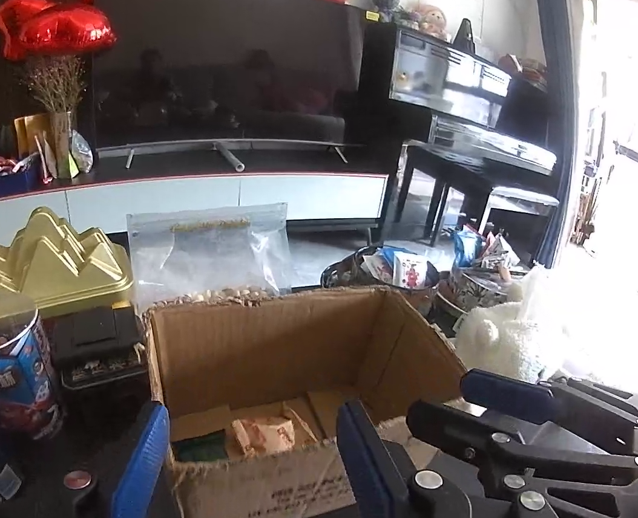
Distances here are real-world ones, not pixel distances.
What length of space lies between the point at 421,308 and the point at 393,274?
0.235ft

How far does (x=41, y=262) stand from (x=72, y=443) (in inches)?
8.07

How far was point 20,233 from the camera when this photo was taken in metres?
0.325

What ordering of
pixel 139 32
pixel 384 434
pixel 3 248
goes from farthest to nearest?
pixel 139 32
pixel 3 248
pixel 384 434

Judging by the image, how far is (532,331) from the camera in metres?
0.455

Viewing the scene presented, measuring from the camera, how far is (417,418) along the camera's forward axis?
14.6 centimetres

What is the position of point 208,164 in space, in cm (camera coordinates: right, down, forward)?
(-41.7, -37.9, 138.2)

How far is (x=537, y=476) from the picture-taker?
94 mm

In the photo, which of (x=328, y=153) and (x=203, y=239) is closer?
(x=203, y=239)

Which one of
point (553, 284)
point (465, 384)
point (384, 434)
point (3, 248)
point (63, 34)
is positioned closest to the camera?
point (465, 384)

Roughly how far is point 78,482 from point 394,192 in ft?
5.654

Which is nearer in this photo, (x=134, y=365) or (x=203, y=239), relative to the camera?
(x=134, y=365)

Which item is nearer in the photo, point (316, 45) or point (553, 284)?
point (553, 284)

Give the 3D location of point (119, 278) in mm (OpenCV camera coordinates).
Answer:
(-232, 18, 390)

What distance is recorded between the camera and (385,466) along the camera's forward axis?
0.082m

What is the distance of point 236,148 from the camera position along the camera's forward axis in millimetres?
1614

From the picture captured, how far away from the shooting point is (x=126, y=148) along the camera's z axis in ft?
4.482

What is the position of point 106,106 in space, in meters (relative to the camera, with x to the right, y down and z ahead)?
(-0.811, -0.655, 1.233)

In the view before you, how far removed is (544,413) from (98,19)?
4.743ft

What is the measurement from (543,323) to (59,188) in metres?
1.395

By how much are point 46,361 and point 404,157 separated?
160.9cm

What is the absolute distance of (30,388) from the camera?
0.249 meters

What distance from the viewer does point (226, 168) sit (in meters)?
1.364
